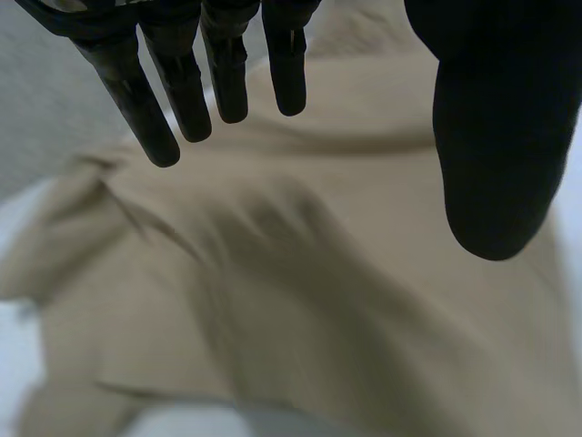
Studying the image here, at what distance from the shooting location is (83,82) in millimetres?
651

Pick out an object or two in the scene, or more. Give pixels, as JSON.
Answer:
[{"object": "cloth", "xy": [300, 299]}]

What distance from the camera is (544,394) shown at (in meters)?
0.311

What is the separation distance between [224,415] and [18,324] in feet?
1.068

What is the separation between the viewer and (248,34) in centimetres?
75.5

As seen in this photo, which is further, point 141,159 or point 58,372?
point 141,159

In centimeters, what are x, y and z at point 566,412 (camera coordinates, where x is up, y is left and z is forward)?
(-16.2, -23.2, 30.0)

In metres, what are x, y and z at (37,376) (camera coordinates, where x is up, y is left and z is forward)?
(-0.185, 0.303, 0.422)

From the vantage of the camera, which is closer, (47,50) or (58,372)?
(58,372)

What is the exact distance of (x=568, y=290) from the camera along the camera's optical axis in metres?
0.366

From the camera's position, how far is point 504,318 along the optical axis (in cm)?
36.3

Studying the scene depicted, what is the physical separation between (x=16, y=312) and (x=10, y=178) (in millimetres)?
299

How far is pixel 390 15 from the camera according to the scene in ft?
2.396

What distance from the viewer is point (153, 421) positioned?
14.52 inches

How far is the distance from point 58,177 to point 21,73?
0.185 m

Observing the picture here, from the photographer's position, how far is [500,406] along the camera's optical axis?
0.321 meters

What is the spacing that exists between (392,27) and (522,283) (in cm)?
54.0

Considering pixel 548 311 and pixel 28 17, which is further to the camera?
pixel 28 17
